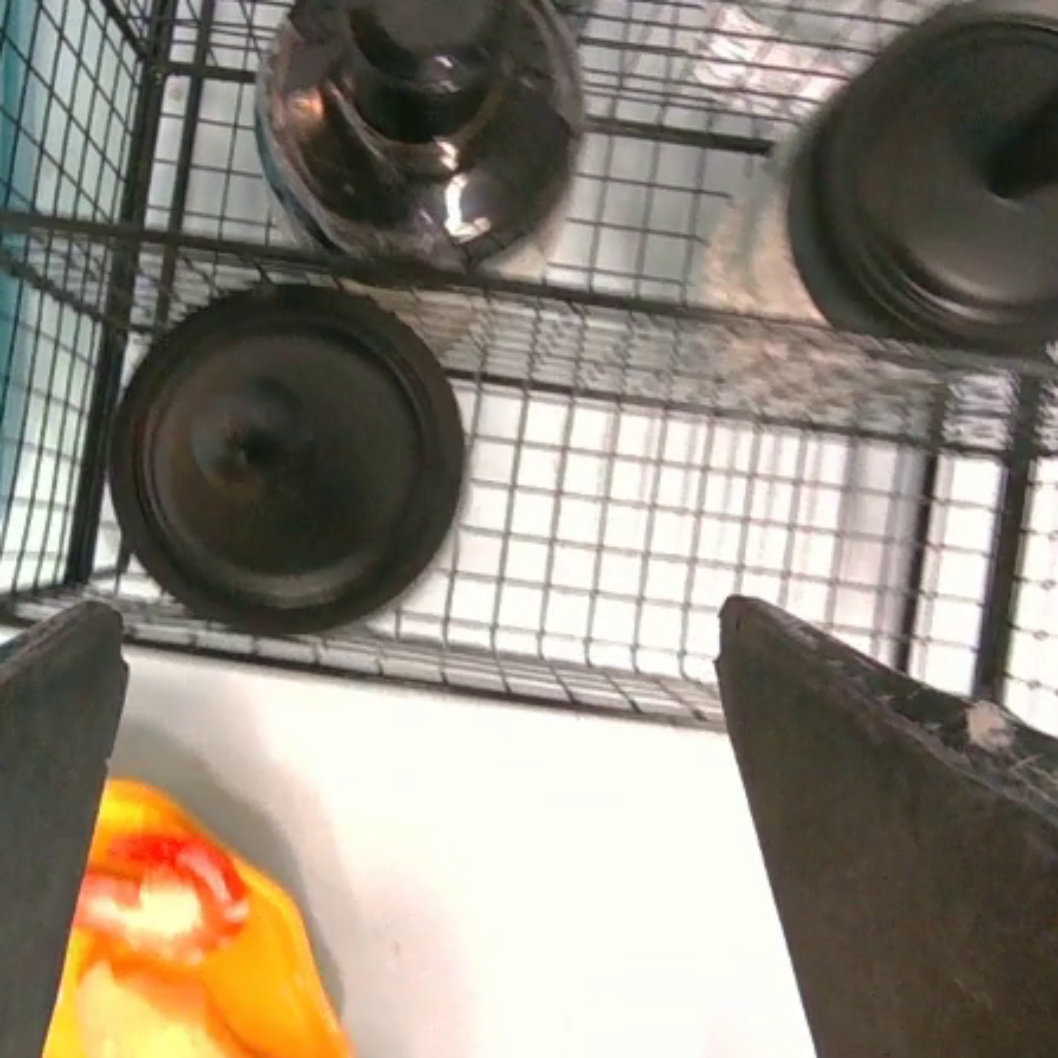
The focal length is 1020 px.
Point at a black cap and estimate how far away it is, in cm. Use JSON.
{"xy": [285, 443], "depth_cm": 17.2}
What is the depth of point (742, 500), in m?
0.32
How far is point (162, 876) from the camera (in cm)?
29.4
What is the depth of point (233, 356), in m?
0.17
